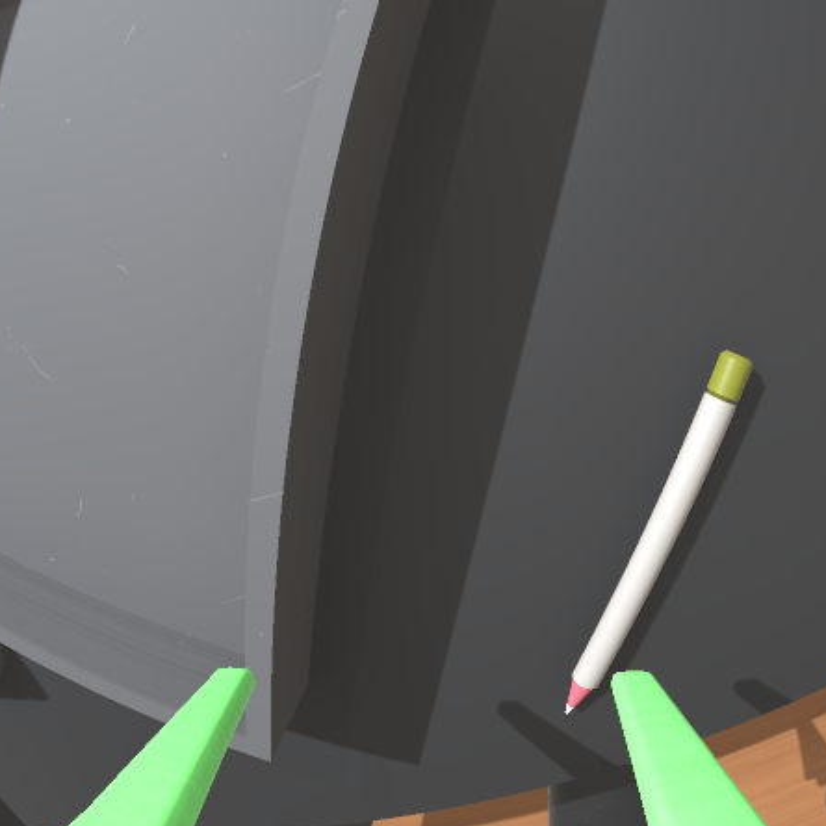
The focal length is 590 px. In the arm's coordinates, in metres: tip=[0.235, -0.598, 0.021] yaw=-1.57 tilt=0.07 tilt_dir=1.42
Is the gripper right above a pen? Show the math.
Pen: at (663, 522)
Going straight down, the gripper lands at: (456, 560)
Offset right in the image ≈ 0.046 m
Offset up in the image ≈ 0.014 m
Image right, in the arm's axes = (cos(yaw), sin(yaw)) = (cos(-1.57), sin(-1.57)) = (0.001, -1.000)
Image up, in the arm's axes = (-sin(yaw), cos(yaw)) = (1.000, 0.001)
Move = offset right × image right + offset up × image up = 0.046 × (0.001, -1.000) + 0.014 × (1.000, 0.001) = (0.014, -0.046) m
Goal = tip + move = (0.235, -0.598) + (0.014, -0.046) = (0.249, -0.644) m
Distance to move = √(0.014² + (-0.046)²) = 0.048 m
Lined up (within 0.02 m)? 0.048 ≥ 0.02, so no
